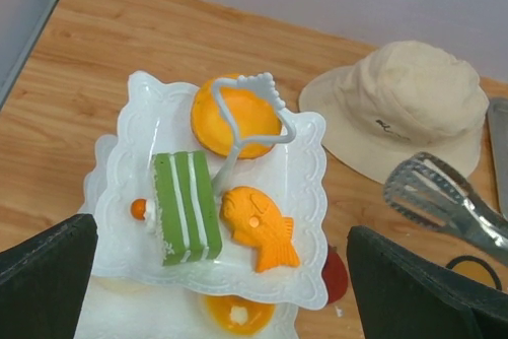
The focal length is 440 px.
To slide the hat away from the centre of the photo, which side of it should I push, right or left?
Left.

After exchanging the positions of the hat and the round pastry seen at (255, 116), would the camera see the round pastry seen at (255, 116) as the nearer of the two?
No.

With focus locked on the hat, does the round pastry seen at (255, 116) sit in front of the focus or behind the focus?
In front of the focus.

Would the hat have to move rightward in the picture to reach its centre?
No.

